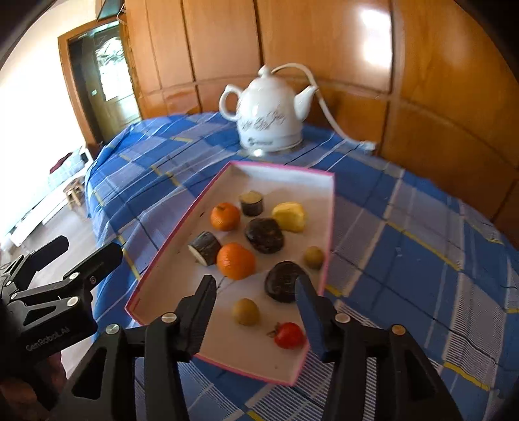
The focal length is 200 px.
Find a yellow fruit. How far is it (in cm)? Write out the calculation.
Position in the image: (289, 215)
Edges: (272, 217), (305, 217)
Size in the image = 305 - 272 = 33 px
True size ≈ 4.5 cm
Depth = focal length · true size / size in the image = 200 · 4.5 / 33 = 27.3 cm
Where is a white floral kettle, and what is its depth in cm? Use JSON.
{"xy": [269, 116], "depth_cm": 35.7}
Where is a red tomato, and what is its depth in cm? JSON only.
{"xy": [289, 336], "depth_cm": 15.5}
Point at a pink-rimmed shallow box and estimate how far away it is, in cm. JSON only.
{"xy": [242, 350], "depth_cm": 16.9}
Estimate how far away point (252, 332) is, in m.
0.182
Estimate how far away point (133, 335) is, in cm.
6.5
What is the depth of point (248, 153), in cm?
43.9
